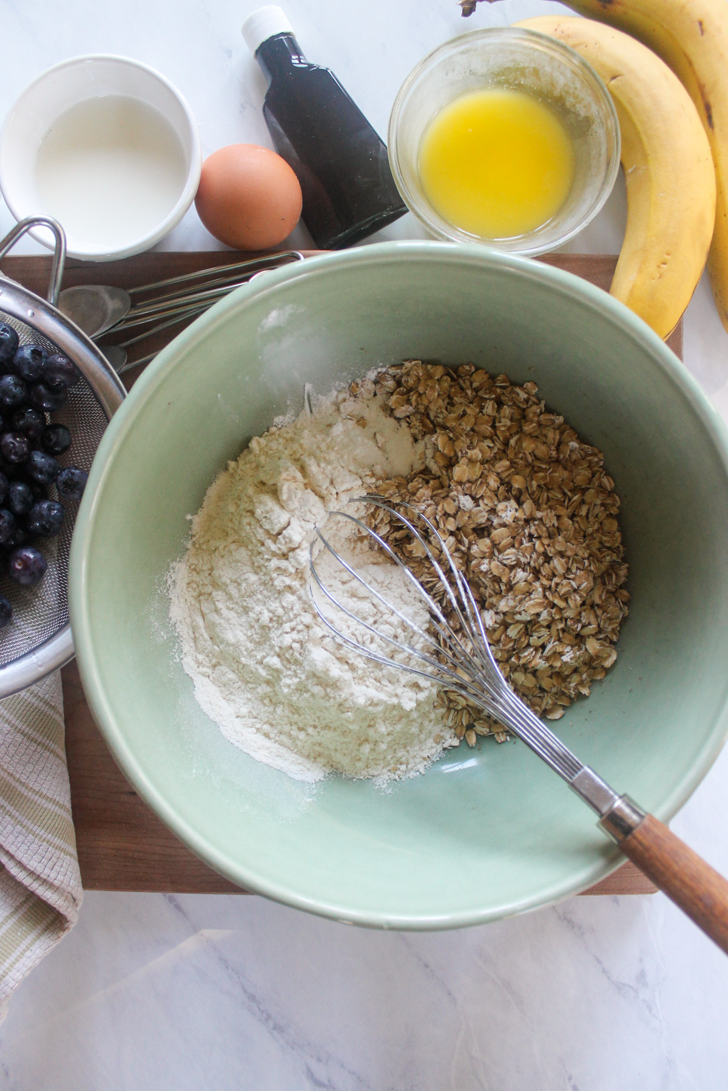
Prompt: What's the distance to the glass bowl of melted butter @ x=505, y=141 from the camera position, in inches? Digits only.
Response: 17.6

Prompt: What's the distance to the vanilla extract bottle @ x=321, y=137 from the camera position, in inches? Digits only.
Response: 17.6

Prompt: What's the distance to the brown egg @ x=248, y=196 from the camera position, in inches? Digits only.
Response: 16.6

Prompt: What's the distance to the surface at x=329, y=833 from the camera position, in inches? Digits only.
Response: 15.1

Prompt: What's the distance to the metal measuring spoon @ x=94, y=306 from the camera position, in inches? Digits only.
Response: 17.0

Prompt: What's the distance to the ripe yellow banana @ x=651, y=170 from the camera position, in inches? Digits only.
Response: 17.1

